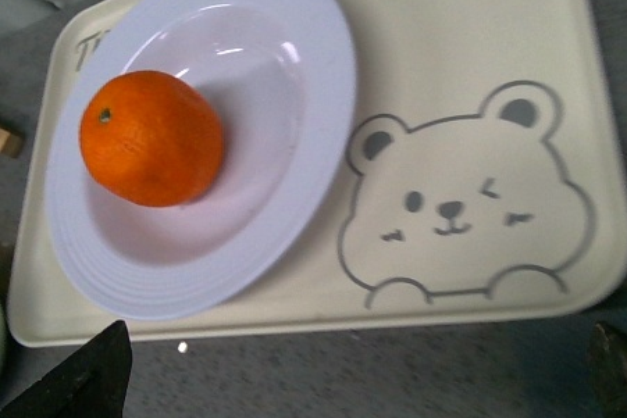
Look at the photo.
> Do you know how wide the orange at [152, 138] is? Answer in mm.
78 mm
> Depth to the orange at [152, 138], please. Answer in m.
0.287 m
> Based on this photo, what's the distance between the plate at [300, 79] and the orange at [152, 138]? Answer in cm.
8.6 cm
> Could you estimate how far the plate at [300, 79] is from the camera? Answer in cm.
30.3 cm
